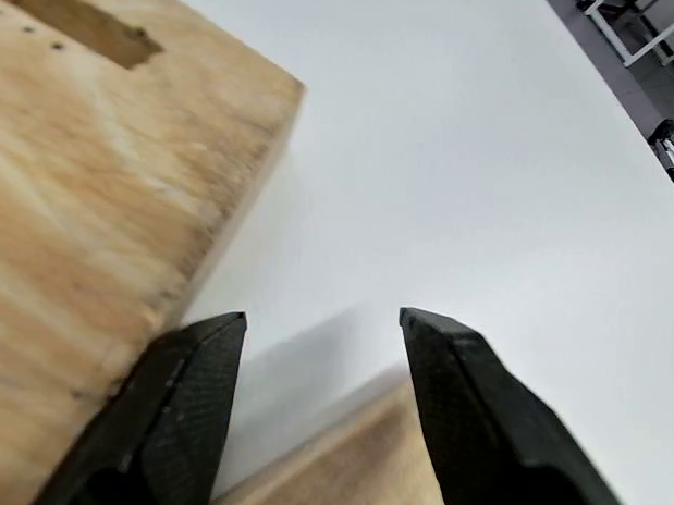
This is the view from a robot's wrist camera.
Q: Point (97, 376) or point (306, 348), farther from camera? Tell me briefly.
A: Between point (97, 376) and point (306, 348), the greater distance from the camera belongs to point (306, 348).
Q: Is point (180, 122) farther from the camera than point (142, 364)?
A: Yep
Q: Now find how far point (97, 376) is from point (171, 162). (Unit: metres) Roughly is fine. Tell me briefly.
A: The distance from point (171, 162) to point (97, 376) is 0.05 m.
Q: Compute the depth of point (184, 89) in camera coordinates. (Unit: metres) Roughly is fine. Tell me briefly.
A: The camera is separated from point (184, 89) by 0.09 m.
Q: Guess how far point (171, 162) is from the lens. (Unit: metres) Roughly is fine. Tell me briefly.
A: Point (171, 162) appears at a camera distance of 0.08 m.
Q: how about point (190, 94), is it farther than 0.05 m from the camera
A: Yep
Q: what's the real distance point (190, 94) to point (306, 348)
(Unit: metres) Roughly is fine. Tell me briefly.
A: As the crow flies, point (190, 94) to point (306, 348) is 0.08 m.
